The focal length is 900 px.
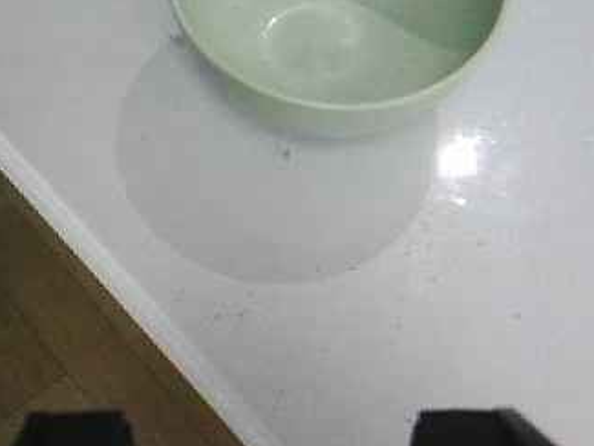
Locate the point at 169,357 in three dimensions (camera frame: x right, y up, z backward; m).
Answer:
(-0.049, -0.051, -0.340)

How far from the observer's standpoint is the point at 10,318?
115.8 cm

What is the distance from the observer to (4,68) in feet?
1.278

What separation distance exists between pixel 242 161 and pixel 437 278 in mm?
94

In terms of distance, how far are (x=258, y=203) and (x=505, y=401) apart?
12.3 centimetres

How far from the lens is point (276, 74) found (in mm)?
398

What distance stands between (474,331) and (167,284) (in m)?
0.121

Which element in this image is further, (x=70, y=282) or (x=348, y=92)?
(x=70, y=282)

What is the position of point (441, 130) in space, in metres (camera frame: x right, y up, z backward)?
(0.062, 0.040, -0.393)

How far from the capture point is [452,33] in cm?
38.6

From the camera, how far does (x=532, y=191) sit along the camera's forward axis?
1.257 feet

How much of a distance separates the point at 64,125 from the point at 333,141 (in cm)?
11.5

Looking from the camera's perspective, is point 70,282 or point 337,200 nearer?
point 337,200

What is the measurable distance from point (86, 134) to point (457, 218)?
6.27 inches

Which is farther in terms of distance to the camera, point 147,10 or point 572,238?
point 147,10

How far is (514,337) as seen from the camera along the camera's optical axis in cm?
35.3

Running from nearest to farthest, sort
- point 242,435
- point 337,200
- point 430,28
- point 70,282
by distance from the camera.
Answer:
point 242,435 → point 337,200 → point 430,28 → point 70,282

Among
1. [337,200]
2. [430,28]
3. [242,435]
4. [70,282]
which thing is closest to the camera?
[242,435]

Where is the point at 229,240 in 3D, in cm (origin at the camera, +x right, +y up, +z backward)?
(-2.7, -0.7, -36.2)

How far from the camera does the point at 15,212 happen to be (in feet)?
4.019

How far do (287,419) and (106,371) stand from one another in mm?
848

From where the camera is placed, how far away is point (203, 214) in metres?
0.366

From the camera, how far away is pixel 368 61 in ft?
1.326
